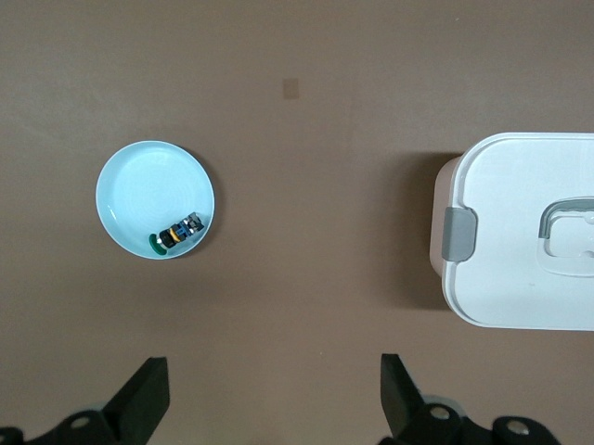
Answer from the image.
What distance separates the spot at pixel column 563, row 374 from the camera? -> Depth: 61.1 cm.
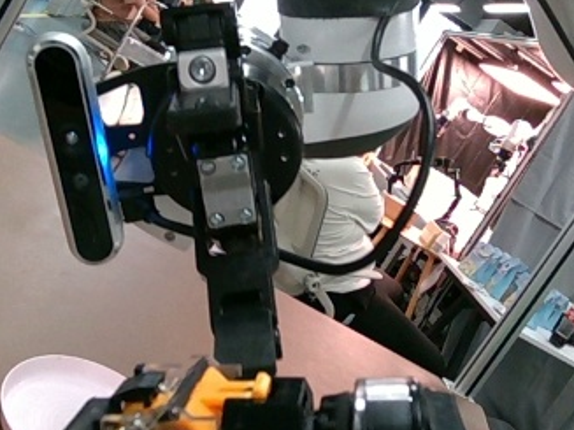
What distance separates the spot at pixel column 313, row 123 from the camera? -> Depth: 47.6 cm.
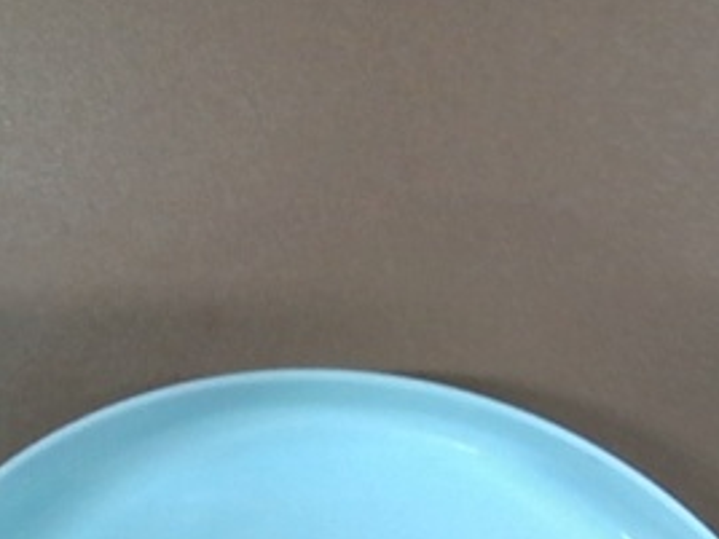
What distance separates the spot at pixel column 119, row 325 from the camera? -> Depth: 19.4 cm.
